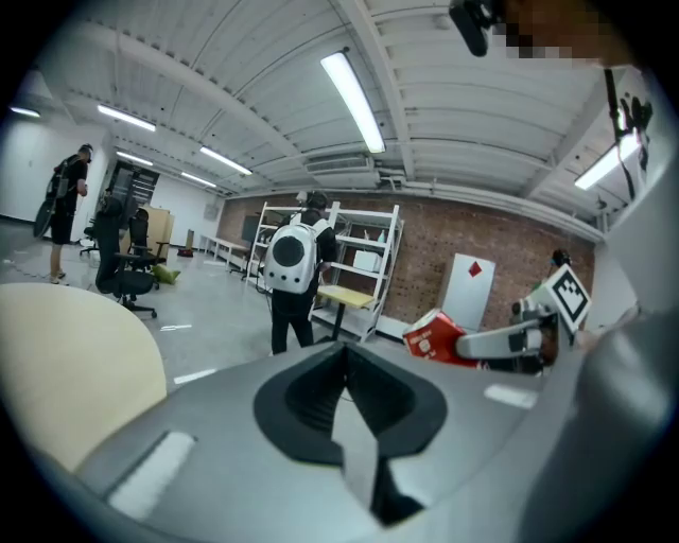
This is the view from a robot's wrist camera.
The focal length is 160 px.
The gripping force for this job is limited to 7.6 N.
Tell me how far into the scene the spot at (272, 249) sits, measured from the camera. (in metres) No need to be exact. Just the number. 0.9
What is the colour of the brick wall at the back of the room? The brick wall is reddish-brown.
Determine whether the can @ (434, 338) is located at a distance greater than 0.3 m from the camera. no
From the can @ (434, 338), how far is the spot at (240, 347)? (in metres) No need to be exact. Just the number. 1.7
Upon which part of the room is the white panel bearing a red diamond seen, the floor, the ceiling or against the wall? Wall
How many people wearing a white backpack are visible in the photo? One person
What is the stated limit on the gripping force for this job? 7.6 N
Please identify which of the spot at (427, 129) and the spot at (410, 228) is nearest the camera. spot at (427, 129)
